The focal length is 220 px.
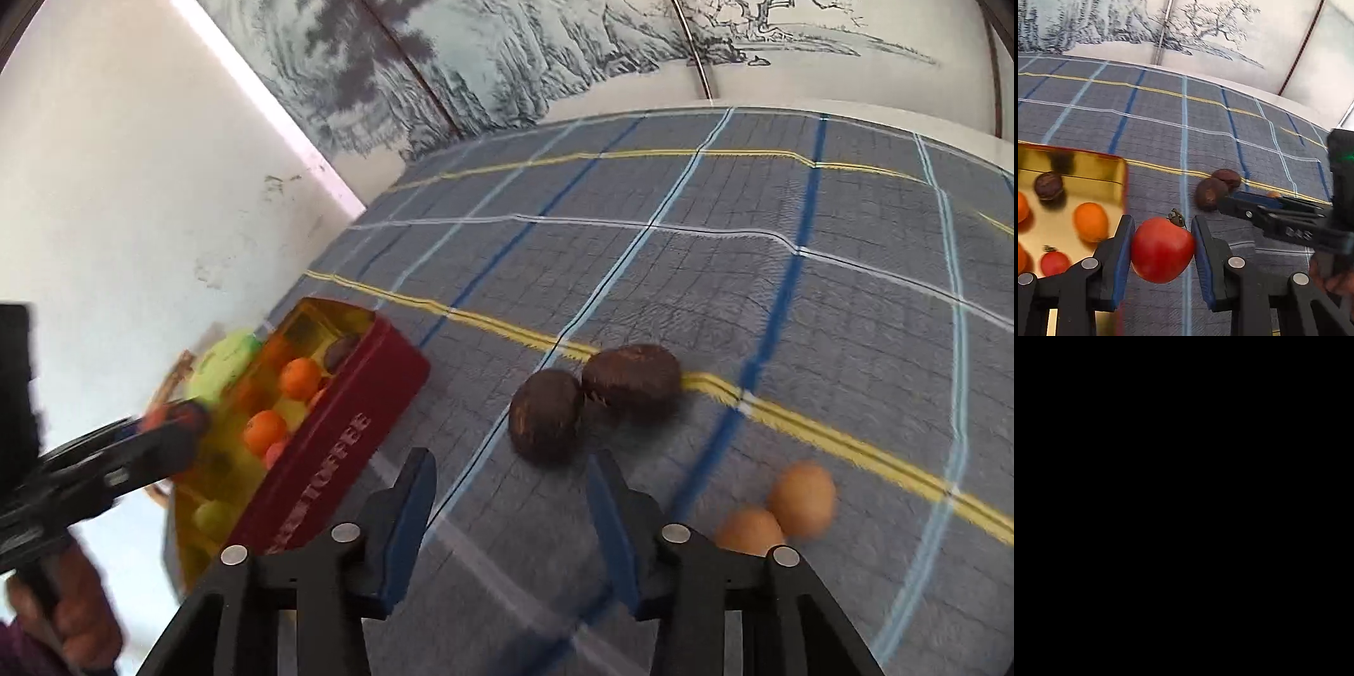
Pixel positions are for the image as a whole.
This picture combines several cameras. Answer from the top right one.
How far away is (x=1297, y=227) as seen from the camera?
0.489ft

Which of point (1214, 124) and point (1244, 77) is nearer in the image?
point (1214, 124)

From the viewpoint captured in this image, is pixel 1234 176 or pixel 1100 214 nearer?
pixel 1100 214

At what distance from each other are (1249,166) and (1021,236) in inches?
13.40

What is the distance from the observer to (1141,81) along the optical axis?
456 mm

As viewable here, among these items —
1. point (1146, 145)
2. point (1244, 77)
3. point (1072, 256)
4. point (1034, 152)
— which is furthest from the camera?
point (1244, 77)

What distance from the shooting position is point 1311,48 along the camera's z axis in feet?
2.11

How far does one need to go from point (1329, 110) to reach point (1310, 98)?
165 mm

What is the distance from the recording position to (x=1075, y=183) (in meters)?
0.24

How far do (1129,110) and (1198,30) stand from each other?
0.43 m

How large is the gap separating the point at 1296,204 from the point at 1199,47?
24.00 inches

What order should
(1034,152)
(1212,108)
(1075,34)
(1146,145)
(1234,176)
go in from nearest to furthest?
(1034,152)
(1234,176)
(1146,145)
(1212,108)
(1075,34)

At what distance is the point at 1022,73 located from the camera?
14.67 inches

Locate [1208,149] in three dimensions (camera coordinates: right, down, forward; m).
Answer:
(0.037, -0.029, 0.358)

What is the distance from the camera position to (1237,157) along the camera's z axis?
36.2 centimetres

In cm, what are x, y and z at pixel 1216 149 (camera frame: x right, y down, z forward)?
(5.1, -3.1, 36.2)

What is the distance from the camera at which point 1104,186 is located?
25.2 centimetres

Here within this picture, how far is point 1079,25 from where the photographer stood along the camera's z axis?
50.1 cm

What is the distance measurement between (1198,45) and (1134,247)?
2.284ft

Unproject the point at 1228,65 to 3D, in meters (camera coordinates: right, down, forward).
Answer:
(0.155, -0.354, 0.692)

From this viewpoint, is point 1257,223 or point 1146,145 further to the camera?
point 1146,145

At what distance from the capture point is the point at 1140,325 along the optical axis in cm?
16.3

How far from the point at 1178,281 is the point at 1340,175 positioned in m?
0.18
